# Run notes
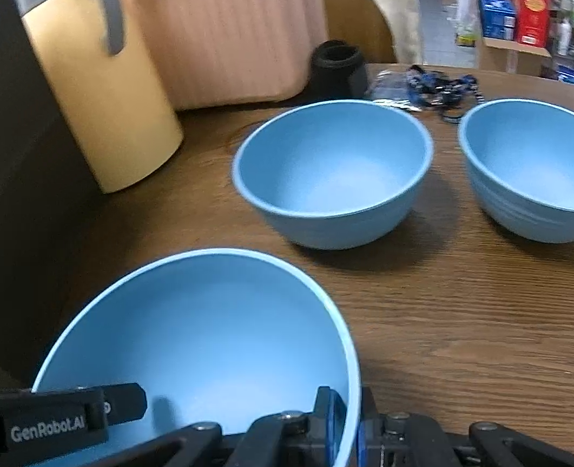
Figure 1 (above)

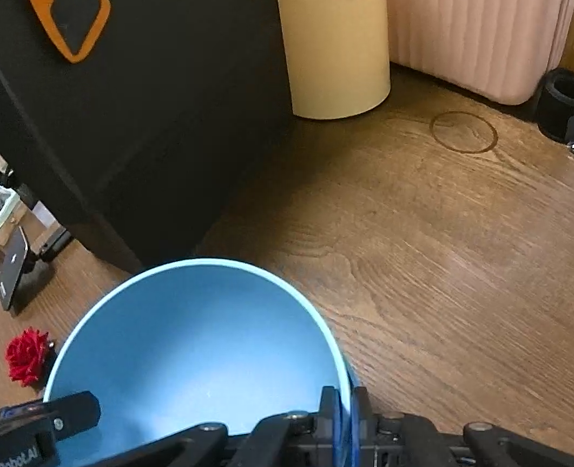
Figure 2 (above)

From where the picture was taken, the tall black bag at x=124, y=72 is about 247 mm away.
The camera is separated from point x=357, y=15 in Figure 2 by 361 mm.
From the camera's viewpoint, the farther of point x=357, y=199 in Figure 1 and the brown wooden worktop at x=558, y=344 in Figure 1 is point x=357, y=199 in Figure 1.
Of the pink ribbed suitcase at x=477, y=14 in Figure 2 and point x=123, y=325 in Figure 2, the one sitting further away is the pink ribbed suitcase at x=477, y=14 in Figure 2.
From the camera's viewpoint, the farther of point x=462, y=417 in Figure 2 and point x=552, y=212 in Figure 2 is point x=552, y=212 in Figure 2.
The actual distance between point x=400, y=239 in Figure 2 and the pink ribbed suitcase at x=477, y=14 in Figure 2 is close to 273 mm.
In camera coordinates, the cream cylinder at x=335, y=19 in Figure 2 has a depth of 361 mm.
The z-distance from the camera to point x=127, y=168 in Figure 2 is 283 mm.
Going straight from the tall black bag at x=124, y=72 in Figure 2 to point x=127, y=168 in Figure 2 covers 72 mm.
